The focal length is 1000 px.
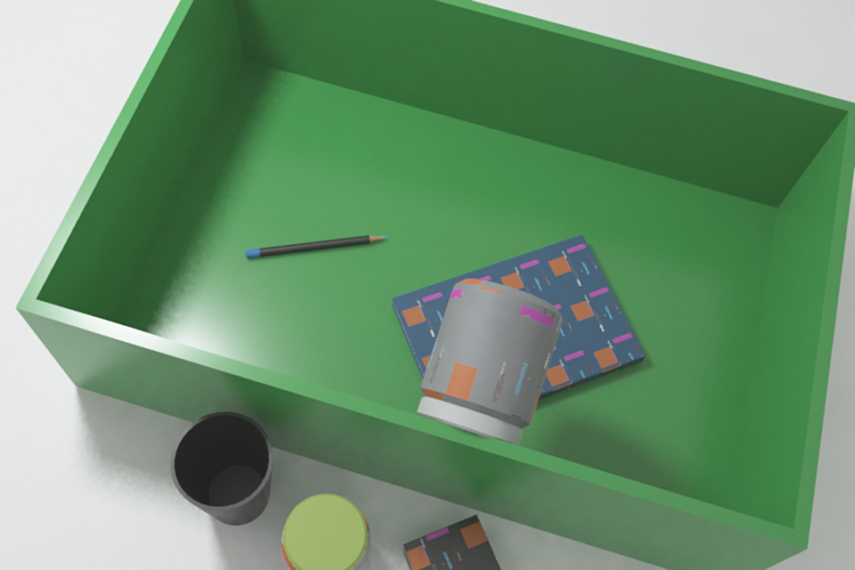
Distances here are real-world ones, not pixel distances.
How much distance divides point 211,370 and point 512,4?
1.952ft

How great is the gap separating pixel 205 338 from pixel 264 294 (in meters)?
0.069

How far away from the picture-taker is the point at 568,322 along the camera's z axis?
931 mm

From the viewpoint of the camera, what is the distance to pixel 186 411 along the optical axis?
859 mm

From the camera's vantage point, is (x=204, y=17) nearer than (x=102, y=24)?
Yes

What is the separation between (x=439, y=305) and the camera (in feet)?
3.054

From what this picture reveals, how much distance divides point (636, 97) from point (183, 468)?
524 mm

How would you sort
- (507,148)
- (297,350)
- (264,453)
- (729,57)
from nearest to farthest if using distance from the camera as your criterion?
1. (264,453)
2. (297,350)
3. (507,148)
4. (729,57)

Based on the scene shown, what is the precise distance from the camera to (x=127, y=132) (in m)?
0.824

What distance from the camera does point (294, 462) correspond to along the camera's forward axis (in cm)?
87.7

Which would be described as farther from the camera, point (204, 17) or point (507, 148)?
point (507, 148)

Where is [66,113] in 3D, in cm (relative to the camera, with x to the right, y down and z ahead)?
(-37.1, -17.6, 102.3)

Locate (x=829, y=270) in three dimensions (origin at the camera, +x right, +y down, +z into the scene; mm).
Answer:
(321, -12, 795)

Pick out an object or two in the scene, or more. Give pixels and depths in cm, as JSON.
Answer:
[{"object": "jar", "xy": [326, 535], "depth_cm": 75.6}]

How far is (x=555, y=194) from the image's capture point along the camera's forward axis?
1008 millimetres

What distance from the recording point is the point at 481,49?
3.068 ft

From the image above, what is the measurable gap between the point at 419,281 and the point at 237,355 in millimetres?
185

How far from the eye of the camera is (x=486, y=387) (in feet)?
2.351
